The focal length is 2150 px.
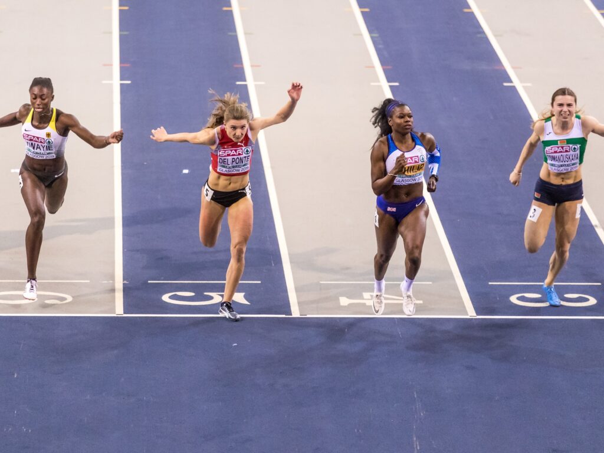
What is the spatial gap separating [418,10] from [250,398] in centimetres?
1884

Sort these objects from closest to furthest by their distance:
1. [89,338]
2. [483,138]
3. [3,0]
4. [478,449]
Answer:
1. [478,449]
2. [89,338]
3. [483,138]
4. [3,0]

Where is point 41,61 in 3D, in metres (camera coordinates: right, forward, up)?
(-3.73, 30.77, 2.36)

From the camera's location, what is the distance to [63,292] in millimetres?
20969

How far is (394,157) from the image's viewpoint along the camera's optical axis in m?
18.6

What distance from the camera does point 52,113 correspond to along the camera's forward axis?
19.9 meters

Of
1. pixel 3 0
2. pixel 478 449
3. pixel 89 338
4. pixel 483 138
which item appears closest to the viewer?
pixel 478 449

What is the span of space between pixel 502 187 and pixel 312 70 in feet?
19.4

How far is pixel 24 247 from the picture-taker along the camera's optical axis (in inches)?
891

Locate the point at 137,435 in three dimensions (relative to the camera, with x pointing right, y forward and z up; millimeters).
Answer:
(-1212, 15789, -1537)

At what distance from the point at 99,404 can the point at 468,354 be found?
374 cm

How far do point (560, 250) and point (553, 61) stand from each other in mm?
12163

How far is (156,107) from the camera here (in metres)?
28.9

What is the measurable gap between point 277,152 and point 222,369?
968cm

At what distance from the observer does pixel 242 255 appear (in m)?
19.5

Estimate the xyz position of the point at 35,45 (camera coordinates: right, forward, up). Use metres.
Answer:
(-3.93, 31.69, 2.68)

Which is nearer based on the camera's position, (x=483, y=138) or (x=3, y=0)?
(x=483, y=138)

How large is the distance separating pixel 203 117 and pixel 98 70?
8.99 ft

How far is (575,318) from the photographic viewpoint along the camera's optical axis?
20359mm

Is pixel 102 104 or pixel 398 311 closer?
pixel 398 311

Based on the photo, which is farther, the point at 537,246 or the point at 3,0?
the point at 3,0

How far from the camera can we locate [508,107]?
1171 inches

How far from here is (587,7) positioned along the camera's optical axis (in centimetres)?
3606
